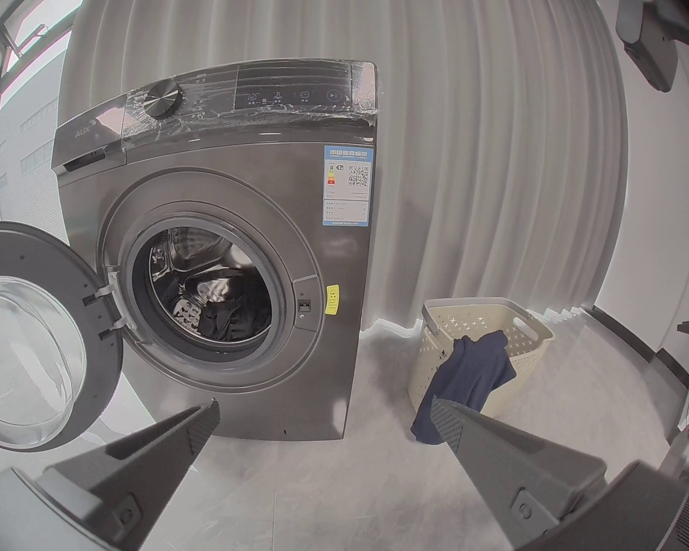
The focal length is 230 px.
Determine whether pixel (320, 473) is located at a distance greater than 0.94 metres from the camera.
no

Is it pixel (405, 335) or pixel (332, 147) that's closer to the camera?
pixel (332, 147)

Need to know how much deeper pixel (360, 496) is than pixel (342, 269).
0.064 metres

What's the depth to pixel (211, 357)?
0.430 metres

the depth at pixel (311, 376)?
0.440 metres

